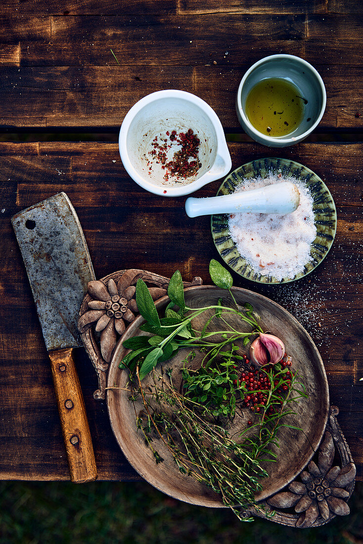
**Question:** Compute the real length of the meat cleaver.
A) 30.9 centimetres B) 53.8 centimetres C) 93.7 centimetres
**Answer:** A

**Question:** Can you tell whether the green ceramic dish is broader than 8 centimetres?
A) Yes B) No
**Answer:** A

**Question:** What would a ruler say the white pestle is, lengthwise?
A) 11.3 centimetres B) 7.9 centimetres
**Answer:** A

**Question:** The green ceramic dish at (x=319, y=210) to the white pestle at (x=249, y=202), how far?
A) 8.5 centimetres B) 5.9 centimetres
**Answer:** A

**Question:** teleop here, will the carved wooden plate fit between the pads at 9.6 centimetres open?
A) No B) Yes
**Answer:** A

